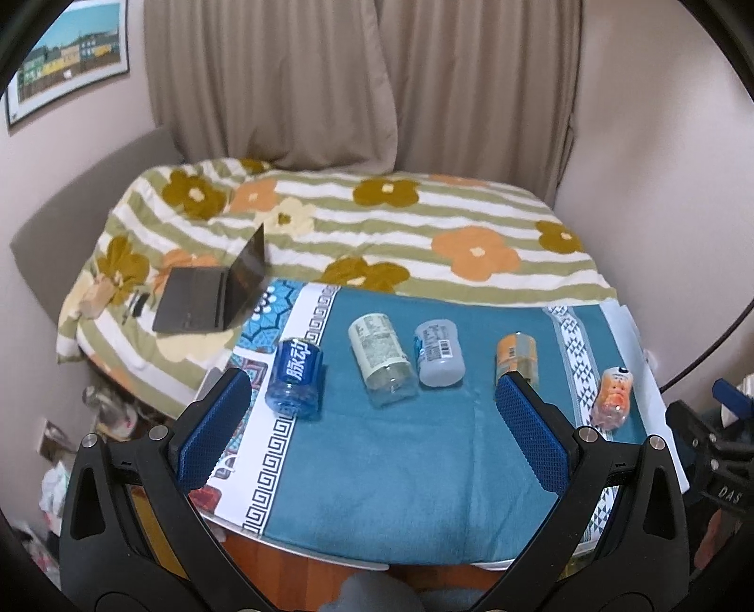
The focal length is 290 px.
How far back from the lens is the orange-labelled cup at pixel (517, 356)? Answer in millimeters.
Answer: ~340 mm.
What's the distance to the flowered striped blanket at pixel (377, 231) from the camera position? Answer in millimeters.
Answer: ~953 mm.
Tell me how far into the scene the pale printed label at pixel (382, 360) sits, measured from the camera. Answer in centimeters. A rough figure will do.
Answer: ~33 cm.
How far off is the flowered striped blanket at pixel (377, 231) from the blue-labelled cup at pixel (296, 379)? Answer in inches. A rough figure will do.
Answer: ~28 in.
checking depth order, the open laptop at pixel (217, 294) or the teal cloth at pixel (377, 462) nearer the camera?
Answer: The teal cloth.
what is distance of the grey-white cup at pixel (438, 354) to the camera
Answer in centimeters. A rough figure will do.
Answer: ~34 cm.
